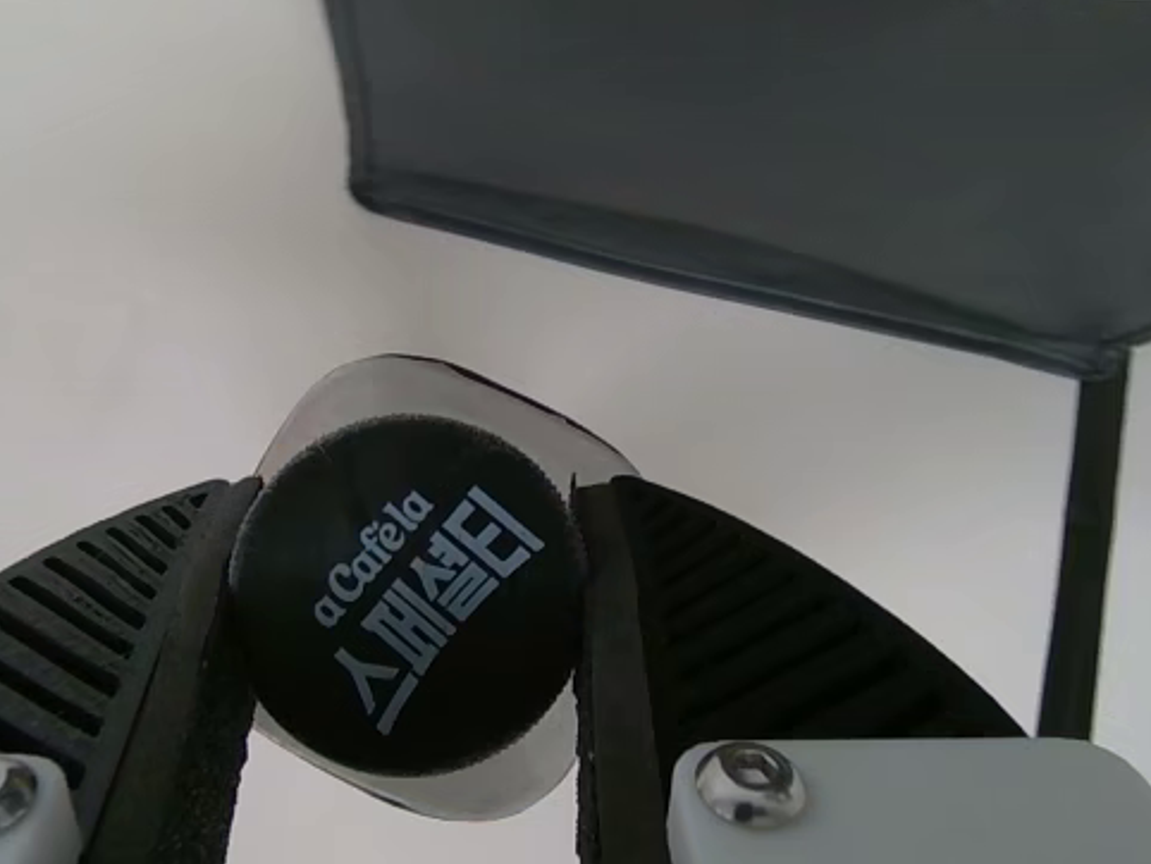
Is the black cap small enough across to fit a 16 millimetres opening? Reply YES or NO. NO
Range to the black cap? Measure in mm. about 95 millimetres
